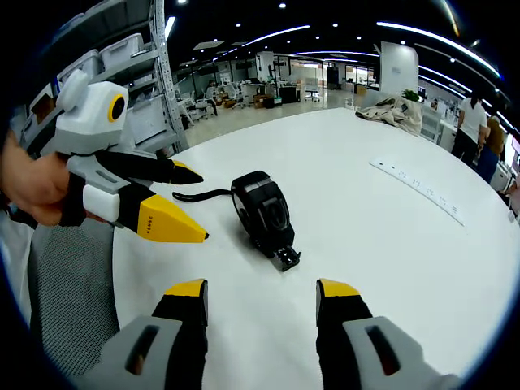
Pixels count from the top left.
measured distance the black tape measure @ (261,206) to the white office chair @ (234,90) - 5295 mm
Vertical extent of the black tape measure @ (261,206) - 84 mm
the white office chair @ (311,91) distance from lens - 4584 mm
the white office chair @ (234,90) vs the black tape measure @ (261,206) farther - The white office chair
